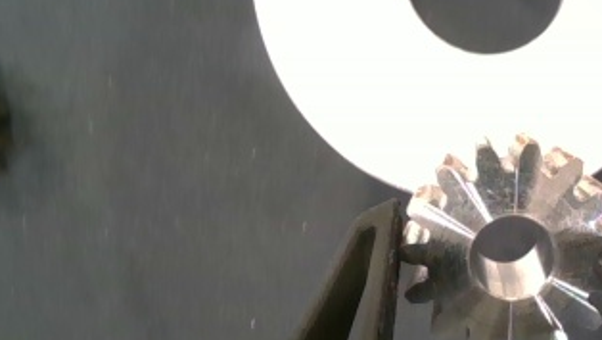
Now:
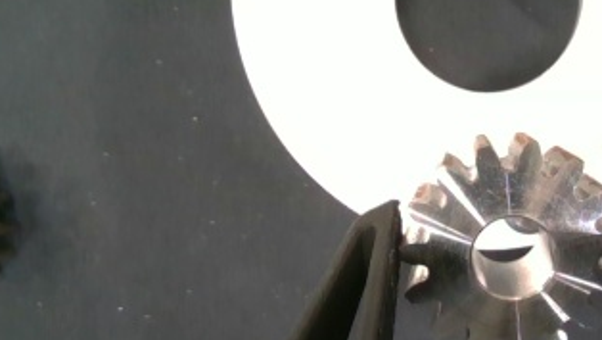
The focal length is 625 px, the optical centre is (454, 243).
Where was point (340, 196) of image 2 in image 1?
[332, 143]
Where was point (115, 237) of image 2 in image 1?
[110, 161]
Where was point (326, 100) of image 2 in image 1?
[330, 49]
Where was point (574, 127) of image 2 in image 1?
[552, 96]
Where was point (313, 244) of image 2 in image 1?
[302, 185]
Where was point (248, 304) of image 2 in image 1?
[233, 237]
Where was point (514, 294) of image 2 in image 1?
moved
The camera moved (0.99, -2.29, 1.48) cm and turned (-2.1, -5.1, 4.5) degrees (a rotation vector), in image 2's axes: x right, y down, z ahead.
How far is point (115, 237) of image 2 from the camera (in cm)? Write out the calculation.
Same point in image 1: (110, 161)
Lens distortion: small
With the camera's turn undone = (110, 161) rotated by (2.1, 5.1, -4.5) degrees = (172, 166)
Shift in y = 166 - 237 = -71 px
Pixels from centre = 166 - 243 = -77 px
Depth = (focal length × move down - pixels from centre × move ahead) / shift = (625 × (-2.29) - (-77) × 1.48) / (-71) = (-1431.25 - (-113.96)) / (-71) = -1317.29 / (-71) = 18.6 cm
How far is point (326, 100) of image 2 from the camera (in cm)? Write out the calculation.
Same point in image 1: (330, 49)
Lens distortion: small
With the camera's turn undone = (330, 49) rotated by (2.1, 5.1, -4.5) degrees = (370, 35)
Shift in y = 35 - 100 = -65 px
Pixels from centre = 35 - 243 = -208 px
Depth = (focal length × move down - pixels from centre × move ahead) / shift = (625 × (-2.29) - (-208) × 1.48) / (-65) = (-1431.25 - (-307.84)) / (-65) = -1123.41 / (-65) = 17.3 cm
